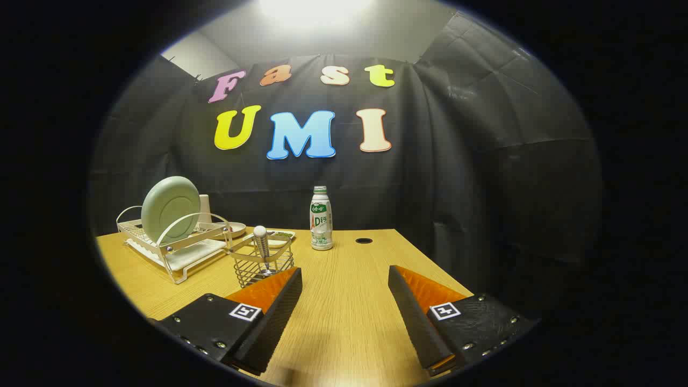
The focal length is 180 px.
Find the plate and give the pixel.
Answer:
(169, 208)

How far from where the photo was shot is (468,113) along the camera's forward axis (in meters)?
0.566

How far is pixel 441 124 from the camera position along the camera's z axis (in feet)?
2.508

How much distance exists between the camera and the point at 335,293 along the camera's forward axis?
0.848 feet

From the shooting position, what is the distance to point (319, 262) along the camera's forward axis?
1.308 feet

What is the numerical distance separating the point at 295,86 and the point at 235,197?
84.1 cm

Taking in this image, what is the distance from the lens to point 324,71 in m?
0.841

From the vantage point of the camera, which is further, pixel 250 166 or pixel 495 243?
pixel 250 166

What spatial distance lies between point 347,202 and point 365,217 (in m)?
0.127

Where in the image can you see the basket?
(264, 264)

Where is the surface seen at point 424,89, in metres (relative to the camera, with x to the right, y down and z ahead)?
(0.479, -0.808, 0.826)

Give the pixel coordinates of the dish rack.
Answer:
(178, 244)

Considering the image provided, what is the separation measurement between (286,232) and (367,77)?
114.4 centimetres

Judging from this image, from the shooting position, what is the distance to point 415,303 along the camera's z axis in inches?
3.18

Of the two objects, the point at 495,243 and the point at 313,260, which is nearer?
the point at 313,260

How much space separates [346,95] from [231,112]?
2.431 ft

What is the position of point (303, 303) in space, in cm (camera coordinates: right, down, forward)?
(-6.9, 18.2, 22.1)

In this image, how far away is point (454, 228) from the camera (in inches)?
27.90

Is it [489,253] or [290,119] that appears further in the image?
[290,119]

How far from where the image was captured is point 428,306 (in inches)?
3.03
